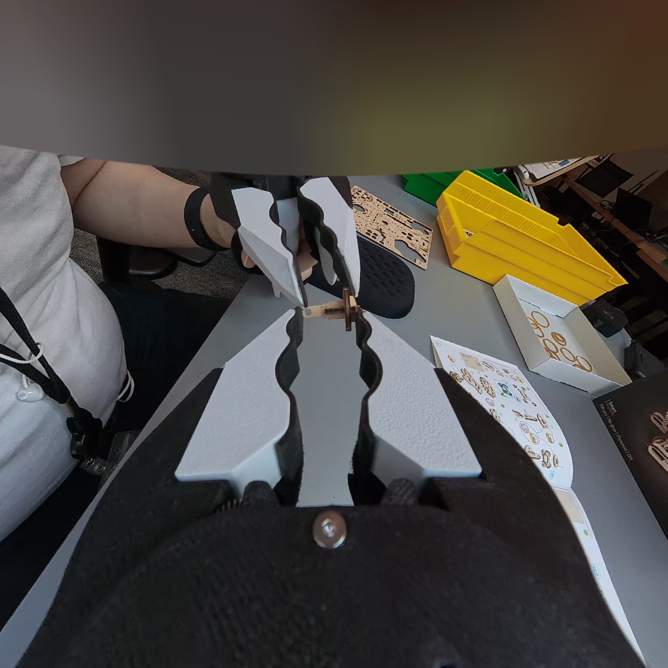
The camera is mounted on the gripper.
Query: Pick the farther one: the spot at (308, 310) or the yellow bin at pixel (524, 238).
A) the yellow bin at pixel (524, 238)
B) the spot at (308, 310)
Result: A) the yellow bin at pixel (524, 238)
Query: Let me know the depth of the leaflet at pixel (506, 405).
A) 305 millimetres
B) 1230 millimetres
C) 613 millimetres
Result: A) 305 millimetres
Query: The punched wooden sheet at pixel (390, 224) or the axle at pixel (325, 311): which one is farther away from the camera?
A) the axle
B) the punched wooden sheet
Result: B) the punched wooden sheet
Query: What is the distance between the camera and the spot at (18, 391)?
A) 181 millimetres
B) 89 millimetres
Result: A) 181 millimetres
